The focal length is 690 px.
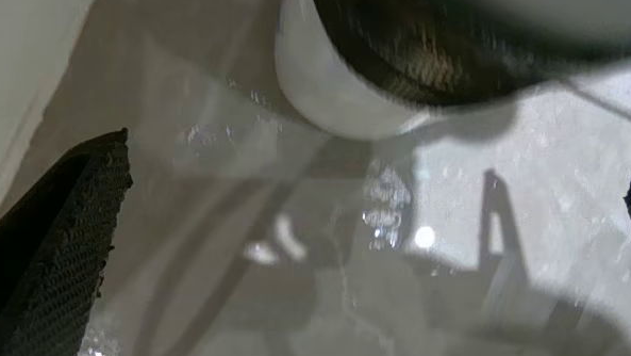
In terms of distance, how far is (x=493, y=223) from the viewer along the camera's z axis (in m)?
0.260

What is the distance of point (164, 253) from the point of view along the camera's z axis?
0.819 ft

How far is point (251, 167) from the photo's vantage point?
0.827 ft

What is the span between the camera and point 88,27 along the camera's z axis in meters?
0.247

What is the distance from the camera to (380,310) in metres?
0.257

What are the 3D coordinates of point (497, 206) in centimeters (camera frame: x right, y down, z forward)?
(6.9, 1.1, 26.0)

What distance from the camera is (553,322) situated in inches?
10.36

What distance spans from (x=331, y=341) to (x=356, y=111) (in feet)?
0.299

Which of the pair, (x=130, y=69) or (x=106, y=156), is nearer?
(x=106, y=156)

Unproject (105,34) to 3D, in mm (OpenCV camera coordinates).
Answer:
(-75, -51, 247)

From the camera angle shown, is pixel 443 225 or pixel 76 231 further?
pixel 443 225

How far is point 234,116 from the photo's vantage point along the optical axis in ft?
0.824

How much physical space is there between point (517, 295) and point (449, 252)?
0.032 m

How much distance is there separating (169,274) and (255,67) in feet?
0.268

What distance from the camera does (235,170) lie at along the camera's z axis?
0.825 ft

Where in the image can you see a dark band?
(363,50)
